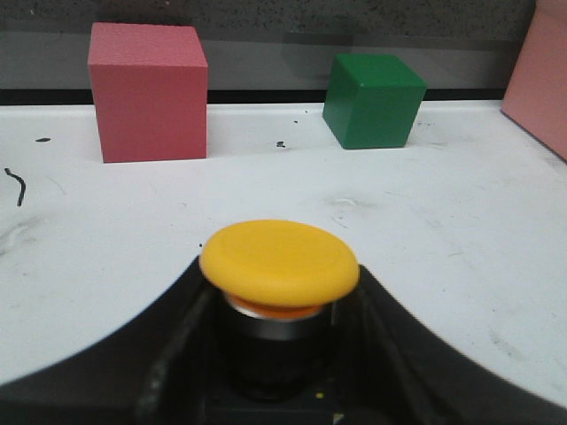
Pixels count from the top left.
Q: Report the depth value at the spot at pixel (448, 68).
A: 36.7 centimetres.
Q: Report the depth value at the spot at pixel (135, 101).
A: 23.5 centimetres.
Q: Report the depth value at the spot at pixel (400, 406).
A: 6.8 centimetres.
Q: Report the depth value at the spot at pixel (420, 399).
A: 6.3 centimetres.
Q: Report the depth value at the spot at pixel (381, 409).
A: 7.6 centimetres.
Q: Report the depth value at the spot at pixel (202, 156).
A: 27.0 centimetres.
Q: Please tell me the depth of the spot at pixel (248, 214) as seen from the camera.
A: 23.6 centimetres.
